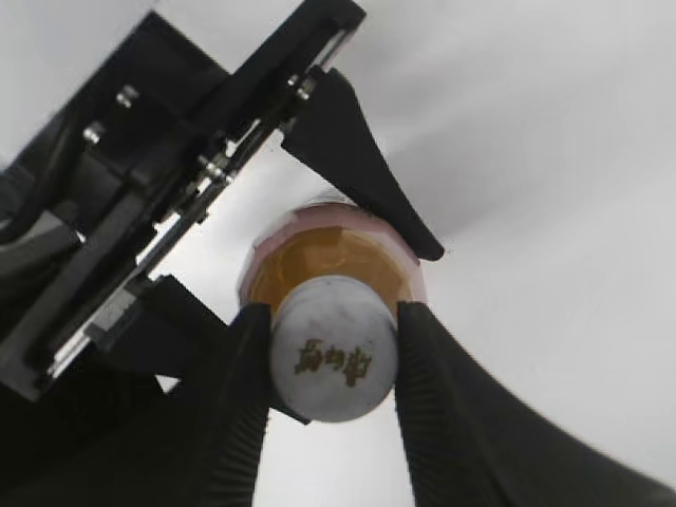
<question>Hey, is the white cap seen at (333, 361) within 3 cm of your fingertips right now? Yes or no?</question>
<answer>Yes</answer>
